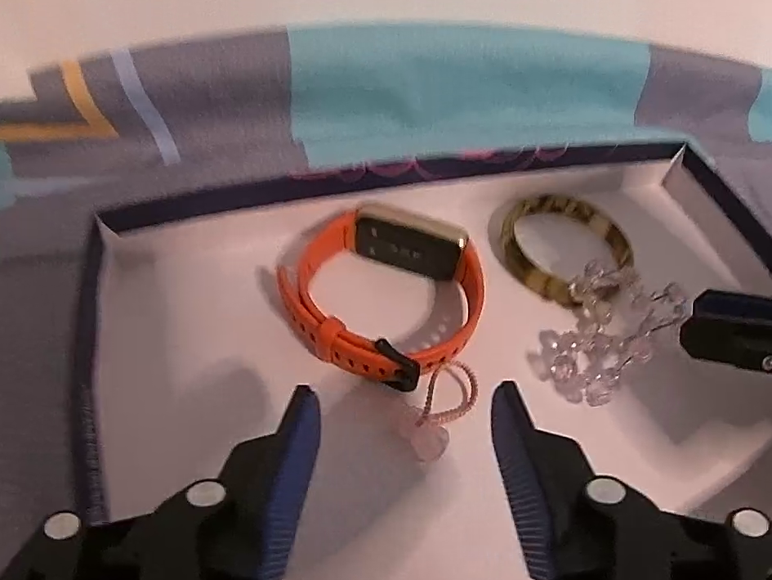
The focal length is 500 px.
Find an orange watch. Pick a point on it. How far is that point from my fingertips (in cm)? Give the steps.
Where the fingertips would meet: pixel (403, 400), depth ≈ 13.1 cm
Orange watch: pixel (433, 249), depth ≈ 18.5 cm
Forward = object depth - fingertip depth = 18.5 - 13.1 = 5.4 cm
Right of the fingertips ≈ 1.1 cm
Down from the fingertips ≈ -4.2 cm
Straight-line distance = √(forward² + right² + down²) = √(5.4² + 1.1² + (-4.2)²) = 6.9 cm
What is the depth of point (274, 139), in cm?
26.6
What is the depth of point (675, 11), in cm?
30.6
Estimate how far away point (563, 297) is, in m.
0.194
